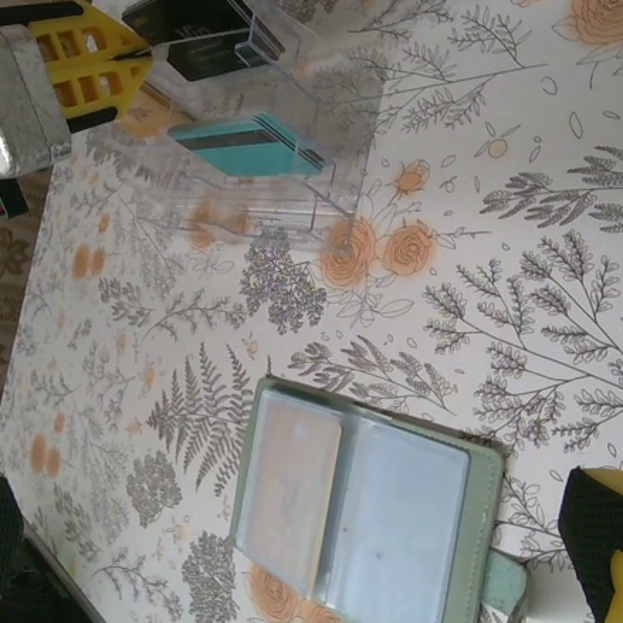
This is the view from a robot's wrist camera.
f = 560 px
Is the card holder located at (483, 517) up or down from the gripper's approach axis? down
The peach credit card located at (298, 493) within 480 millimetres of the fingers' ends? yep
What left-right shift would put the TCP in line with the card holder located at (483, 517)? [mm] right: 84
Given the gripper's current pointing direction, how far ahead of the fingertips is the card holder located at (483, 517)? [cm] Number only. 10.0
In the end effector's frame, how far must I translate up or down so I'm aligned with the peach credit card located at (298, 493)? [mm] down: 152
